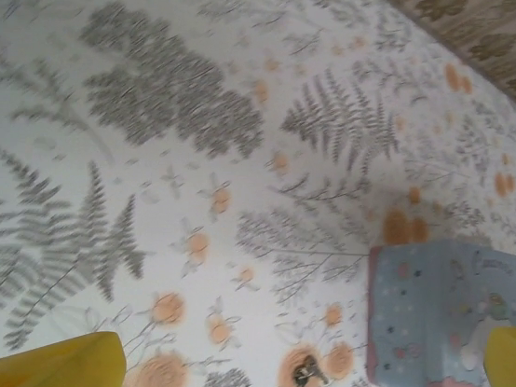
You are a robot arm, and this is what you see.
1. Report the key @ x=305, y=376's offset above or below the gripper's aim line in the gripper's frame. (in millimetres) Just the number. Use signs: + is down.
161
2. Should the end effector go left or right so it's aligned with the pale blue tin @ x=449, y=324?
right
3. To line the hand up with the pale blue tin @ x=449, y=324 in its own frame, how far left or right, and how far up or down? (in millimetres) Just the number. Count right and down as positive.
114, 124
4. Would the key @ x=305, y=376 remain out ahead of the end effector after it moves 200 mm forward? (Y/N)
N
